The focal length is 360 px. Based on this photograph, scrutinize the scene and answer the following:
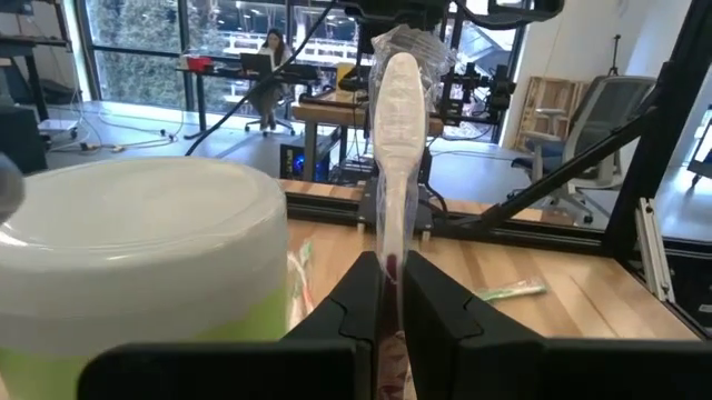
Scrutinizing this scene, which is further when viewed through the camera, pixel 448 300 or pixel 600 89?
pixel 600 89

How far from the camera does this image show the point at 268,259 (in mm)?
130

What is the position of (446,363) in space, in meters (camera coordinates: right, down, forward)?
(0.015, 0.028, 0.063)

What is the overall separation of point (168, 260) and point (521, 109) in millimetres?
4788

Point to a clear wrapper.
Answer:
(396, 132)

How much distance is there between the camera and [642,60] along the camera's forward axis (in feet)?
12.284

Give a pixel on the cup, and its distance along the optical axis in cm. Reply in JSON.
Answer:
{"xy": [135, 256], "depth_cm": 10.0}

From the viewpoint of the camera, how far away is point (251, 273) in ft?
0.403

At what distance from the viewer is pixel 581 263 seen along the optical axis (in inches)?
21.78

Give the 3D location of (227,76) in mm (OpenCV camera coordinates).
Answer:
(-1468, -1431, 4024)

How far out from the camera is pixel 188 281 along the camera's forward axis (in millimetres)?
107

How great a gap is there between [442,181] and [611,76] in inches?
65.34

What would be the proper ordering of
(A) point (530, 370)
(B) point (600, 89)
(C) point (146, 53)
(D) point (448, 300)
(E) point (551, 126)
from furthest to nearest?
(C) point (146, 53)
(E) point (551, 126)
(B) point (600, 89)
(D) point (448, 300)
(A) point (530, 370)

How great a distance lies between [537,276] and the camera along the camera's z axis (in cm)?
51.2

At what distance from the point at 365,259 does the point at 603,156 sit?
56.2cm

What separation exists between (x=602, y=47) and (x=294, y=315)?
486.4cm

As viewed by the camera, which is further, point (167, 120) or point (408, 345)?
point (167, 120)

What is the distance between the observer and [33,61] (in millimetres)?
3607

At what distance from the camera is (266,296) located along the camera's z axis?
13.2 centimetres
